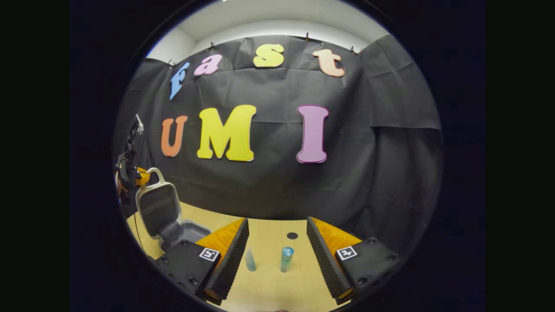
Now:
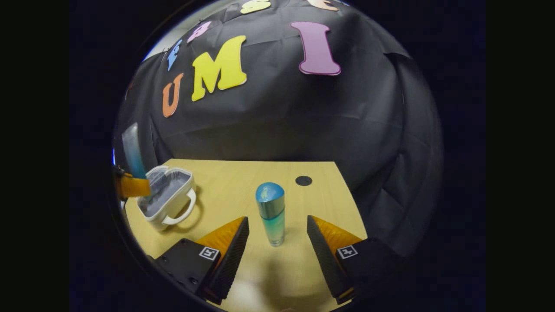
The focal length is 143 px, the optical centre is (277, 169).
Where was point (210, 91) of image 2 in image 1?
[218, 156]
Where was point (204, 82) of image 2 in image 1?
[212, 144]
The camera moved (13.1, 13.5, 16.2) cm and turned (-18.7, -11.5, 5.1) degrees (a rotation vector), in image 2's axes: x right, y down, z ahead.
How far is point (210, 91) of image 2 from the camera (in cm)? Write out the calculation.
Match in image 1: (218, 156)
Lens distortion: too large to triangulate
Estimated depth ≈ 53.0 cm
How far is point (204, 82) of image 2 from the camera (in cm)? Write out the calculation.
Match in image 1: (212, 144)
Lens distortion: too large to triangulate
Estimated depth ≈ 51.0 cm
